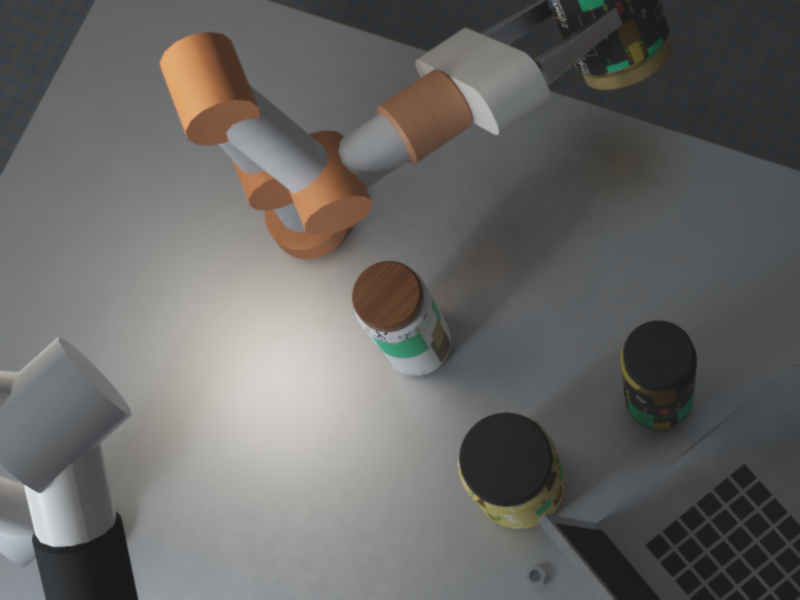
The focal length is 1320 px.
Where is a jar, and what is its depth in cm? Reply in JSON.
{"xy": [401, 317], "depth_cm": 108.8}
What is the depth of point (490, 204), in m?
1.27
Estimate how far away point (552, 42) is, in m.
2.21
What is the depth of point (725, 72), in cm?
214.1
